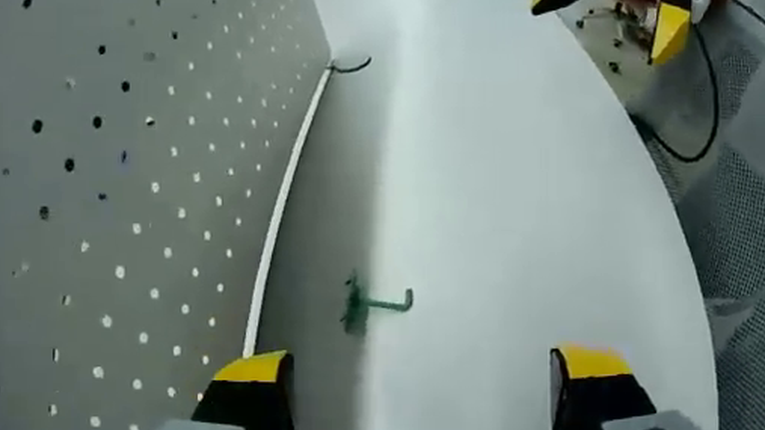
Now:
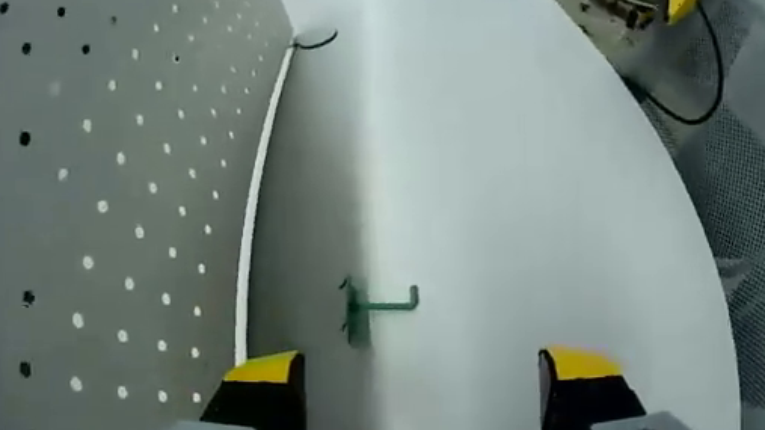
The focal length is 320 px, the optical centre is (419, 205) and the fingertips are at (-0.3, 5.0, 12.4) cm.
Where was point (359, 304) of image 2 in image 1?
[360, 299]
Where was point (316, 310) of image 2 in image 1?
[322, 302]
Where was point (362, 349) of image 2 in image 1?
[358, 340]
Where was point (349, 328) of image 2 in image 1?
[347, 320]
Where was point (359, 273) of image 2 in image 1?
[364, 273]
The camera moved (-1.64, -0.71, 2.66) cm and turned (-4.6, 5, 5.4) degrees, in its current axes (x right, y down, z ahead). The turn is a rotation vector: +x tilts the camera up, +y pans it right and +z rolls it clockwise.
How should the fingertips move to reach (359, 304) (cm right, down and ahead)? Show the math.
Same point in image 1: (360, 299)
Lens distortion: small
With the camera's turn undone = (360, 299) rotated by (4.6, -5, -5.4) degrees = (340, 280)
Parallax in y = 280 - 304 = -24 px
Pixels from centre = 280 - 205 = 75 px
Depth = (focal length · move down - pixels from centre · move ahead) / parallax = (320 · (-0.71) - 75 · 2.66) / (-24) = (-227.2 - 199.5) / (-24) = -426.7 / (-24) = 17.8 cm
Right of the camera ≈ -3.5 cm
Down from the camera ≈ 5.8 cm
Offset = (right, down, depth) - fingertips = (-3.5, 5.8, 17.8) - (-0.3, 5.0, 12.4) = (-3.2, 0.8, 5.4) cm
Would closing now pinch that exact spot? no
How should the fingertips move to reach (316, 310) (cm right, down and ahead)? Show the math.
Same point in image 1: (322, 302)
Lens distortion: small
With the camera's turn undone = (322, 302) rotated by (4.6, -5, -5.4) degrees = (302, 287)
Parallax in y = 287 - 310 = -23 px
Pixels from centre = 287 - 205 = 82 px
Depth = (focal length · move down - pixels from centre · move ahead) / parallax = (320 · (-0.71) - 82 · 2.66) / (-23) = (-227.2 - 218.12) / (-23) = -445.32 / (-23) = 19.4 cm
Right of the camera ≈ -6.7 cm
Down from the camera ≈ 6.8 cm
Offset = (right, down, depth) - fingertips = (-6.7, 6.8, 19.4) - (-0.3, 5.0, 12.4) = (-6.4, 1.8, 7.0) cm
Would closing now pinch that exact spot? no
